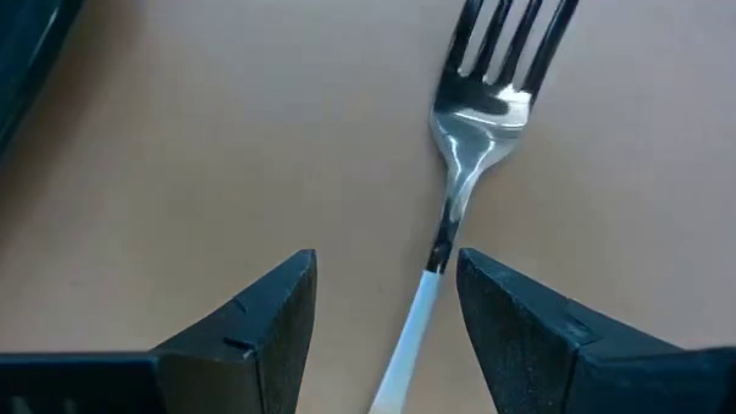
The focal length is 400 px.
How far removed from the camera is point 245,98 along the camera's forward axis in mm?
148

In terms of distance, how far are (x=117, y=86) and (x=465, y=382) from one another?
0.565 feet

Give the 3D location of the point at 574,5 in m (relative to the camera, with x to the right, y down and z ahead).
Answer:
(0.065, -0.064, 0.125)

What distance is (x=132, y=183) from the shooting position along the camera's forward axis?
154mm

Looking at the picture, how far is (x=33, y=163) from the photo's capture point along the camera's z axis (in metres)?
0.16

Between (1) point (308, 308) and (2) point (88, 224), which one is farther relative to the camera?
(2) point (88, 224)

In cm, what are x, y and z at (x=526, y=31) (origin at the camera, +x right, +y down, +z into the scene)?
(5.1, -5.6, 12.7)

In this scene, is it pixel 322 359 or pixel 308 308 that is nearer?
pixel 308 308

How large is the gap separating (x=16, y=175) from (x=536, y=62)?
0.675 ft

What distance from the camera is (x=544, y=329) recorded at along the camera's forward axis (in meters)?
0.07

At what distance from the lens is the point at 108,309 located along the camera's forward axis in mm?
159

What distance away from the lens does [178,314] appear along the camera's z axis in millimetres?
156

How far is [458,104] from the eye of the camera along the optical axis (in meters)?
0.13

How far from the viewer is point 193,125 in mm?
151

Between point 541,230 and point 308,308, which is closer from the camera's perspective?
point 308,308

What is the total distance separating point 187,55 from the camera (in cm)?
15.0

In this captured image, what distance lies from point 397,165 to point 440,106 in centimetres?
2.5

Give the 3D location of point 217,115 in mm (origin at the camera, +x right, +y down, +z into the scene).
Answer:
(-57, -35, 150)

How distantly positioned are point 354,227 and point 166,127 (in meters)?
0.08

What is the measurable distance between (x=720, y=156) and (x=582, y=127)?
4.1 centimetres

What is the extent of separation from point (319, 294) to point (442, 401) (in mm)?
58
